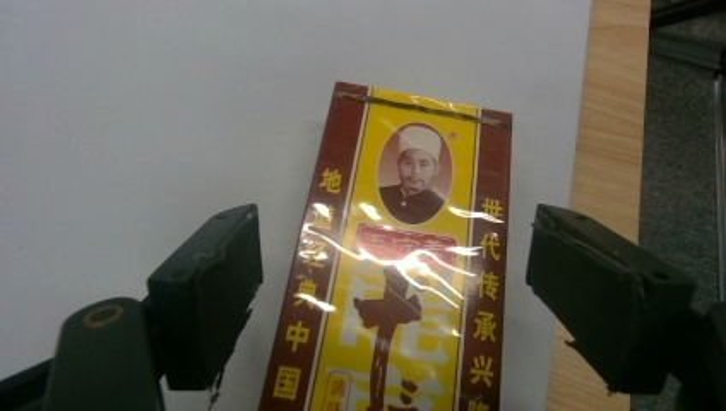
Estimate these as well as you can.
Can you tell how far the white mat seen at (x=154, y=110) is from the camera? 14cm
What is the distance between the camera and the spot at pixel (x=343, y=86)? 12cm
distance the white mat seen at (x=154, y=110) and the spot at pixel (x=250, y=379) 10cm
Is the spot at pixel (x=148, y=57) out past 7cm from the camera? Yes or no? Yes
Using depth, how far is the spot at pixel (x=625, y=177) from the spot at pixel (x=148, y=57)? 21cm
